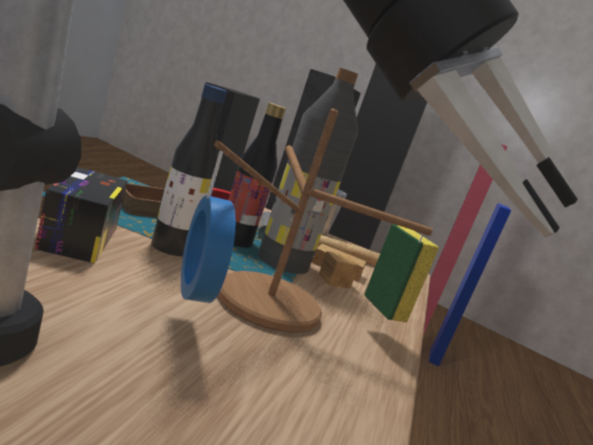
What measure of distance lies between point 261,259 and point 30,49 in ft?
1.66

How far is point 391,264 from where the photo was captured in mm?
616

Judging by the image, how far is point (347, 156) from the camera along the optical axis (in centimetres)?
74.2

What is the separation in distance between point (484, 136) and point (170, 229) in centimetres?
49.6

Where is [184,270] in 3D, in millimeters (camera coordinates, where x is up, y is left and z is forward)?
(-50, 116, 510)

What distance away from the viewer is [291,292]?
25.66 inches

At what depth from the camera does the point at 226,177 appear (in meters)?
2.80

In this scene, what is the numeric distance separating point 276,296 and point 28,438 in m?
0.35

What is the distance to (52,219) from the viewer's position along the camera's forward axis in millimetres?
555

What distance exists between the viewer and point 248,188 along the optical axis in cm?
77.6

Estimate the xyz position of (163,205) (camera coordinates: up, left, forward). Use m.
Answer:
(0.024, 0.182, 0.670)

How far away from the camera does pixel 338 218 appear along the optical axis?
2295 millimetres

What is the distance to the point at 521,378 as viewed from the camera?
95.71 inches

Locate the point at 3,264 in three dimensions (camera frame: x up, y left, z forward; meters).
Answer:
(-0.030, 0.210, 0.349)

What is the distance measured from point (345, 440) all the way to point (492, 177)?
27.4 centimetres

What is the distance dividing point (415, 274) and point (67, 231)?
1.337 feet

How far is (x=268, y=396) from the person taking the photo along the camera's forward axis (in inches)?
17.30

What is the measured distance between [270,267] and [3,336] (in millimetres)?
439
